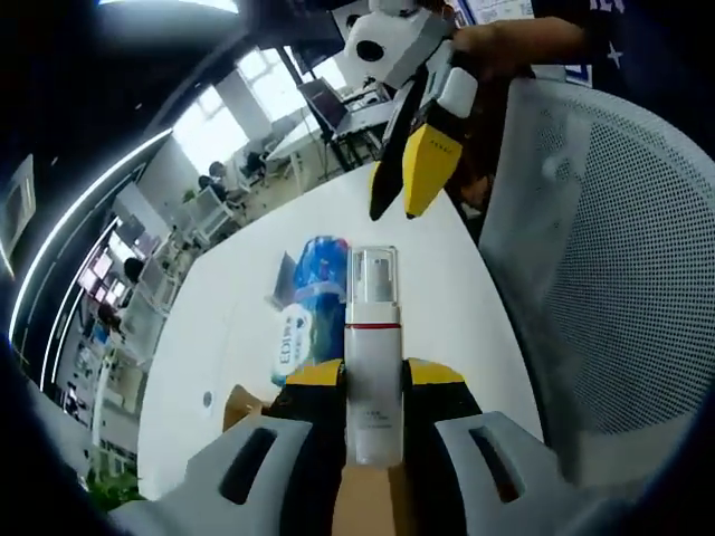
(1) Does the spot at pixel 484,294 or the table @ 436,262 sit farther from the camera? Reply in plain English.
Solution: My answer is the table @ 436,262.
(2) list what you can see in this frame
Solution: A white bottle with a clear cap, a blue package, a white table, a grey mesh chair back, a second gripper with yellow tips, and desks and people in the background.
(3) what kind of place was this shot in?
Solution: It looks like an open office with a white table in the foreground.
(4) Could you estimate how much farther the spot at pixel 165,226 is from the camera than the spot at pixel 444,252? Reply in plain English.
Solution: Around 3.901 m, I think.
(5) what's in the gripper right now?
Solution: a white bottle with a clear cap
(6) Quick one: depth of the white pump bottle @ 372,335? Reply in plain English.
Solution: Looks like 0.104 m.
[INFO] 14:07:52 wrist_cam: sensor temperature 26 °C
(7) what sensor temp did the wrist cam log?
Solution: The wrist cam logged a sensor temperature of 26 °C.
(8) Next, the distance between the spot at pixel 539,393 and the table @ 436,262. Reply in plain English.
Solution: Around 0.256 m.
